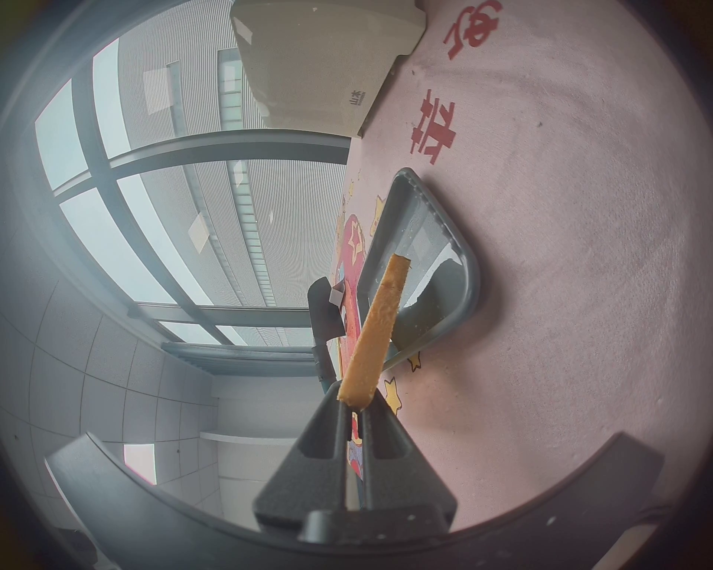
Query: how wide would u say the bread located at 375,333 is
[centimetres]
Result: 1.2 centimetres
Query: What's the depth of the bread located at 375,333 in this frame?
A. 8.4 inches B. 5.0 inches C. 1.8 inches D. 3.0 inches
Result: D.
